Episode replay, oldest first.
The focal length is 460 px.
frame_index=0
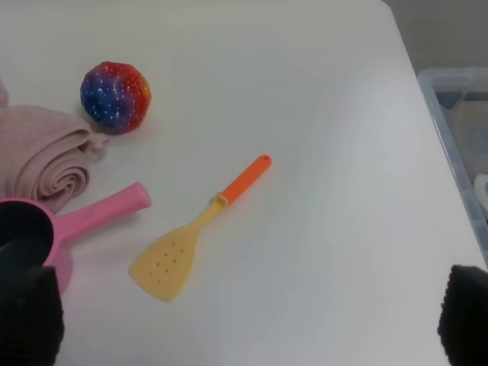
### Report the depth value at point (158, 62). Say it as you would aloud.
fifty-six centimetres

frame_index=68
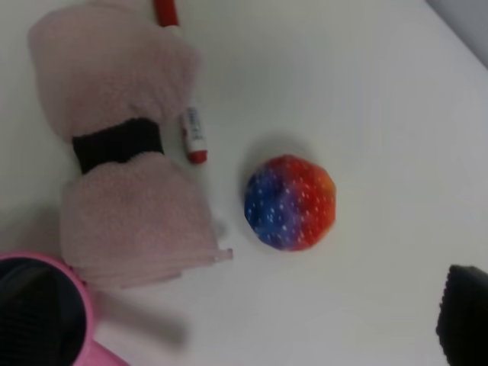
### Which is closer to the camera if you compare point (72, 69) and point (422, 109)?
point (72, 69)

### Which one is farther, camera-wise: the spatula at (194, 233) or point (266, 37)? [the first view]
point (266, 37)

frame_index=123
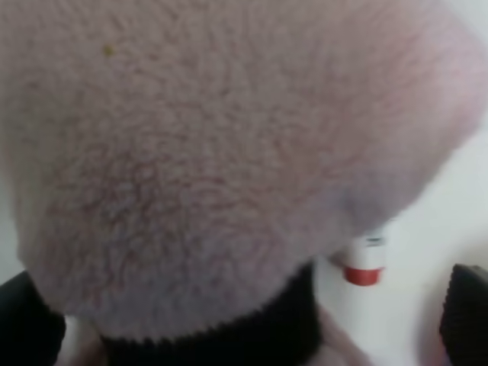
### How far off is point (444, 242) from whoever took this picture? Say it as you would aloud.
sixteen centimetres

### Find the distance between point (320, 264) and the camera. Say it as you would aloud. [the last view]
sixteen centimetres

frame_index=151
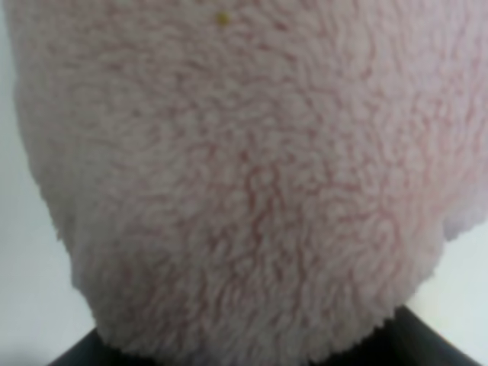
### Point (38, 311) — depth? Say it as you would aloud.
twenty-one centimetres

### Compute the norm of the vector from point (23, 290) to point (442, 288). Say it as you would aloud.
twenty-two centimetres

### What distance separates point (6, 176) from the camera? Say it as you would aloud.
twenty centimetres

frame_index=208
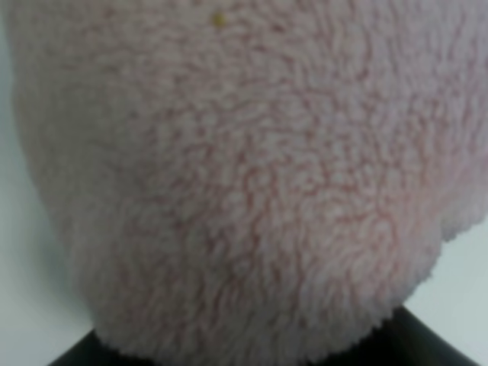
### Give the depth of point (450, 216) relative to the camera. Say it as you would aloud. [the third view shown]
sixteen centimetres

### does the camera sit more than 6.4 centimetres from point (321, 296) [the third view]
yes

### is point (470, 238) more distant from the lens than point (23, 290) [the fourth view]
yes

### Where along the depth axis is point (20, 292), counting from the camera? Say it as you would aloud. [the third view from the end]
ten centimetres

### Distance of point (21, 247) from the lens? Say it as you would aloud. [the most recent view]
eighteen centimetres

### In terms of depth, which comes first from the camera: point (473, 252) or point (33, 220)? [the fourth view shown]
point (33, 220)

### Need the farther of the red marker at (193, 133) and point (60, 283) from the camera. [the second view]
the red marker at (193, 133)

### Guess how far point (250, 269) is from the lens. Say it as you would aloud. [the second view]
thirty-five centimetres

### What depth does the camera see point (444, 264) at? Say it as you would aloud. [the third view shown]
sixteen centimetres

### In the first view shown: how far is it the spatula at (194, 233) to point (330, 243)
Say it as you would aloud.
twelve centimetres

